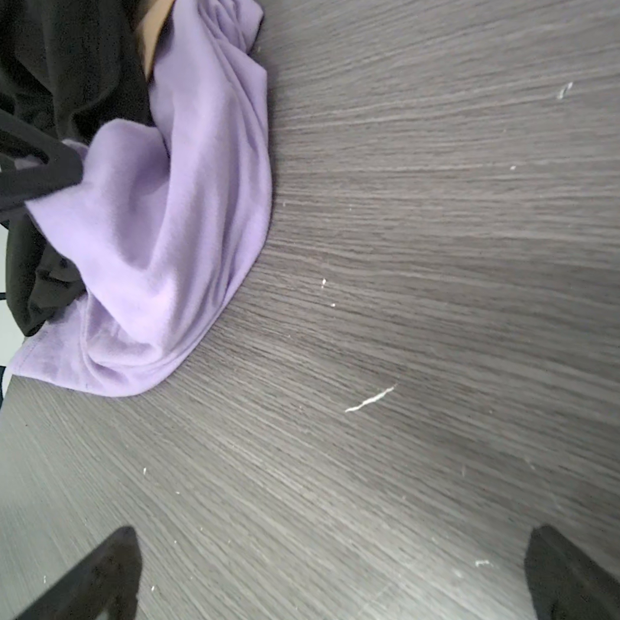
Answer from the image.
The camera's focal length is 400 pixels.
Query: For the gripper to line up with the lilac fabric located at x=194, y=206, what vertical move in the gripper's own frame is needed?
[A] down 45 millimeters
[B] up 45 millimeters
Result: B
Query: Tell me the sideways offset of the lilac fabric located at x=194, y=206 relative to the end effector.
[A] right 70 millimeters
[B] left 70 millimeters
Result: B
Query: How far away along the pointing direction is the lilac fabric located at x=194, y=206 from the gripper fingertips?
[A] 339 millimeters
[B] 89 millimeters
[C] 139 millimeters
[D] 217 millimeters
Result: C
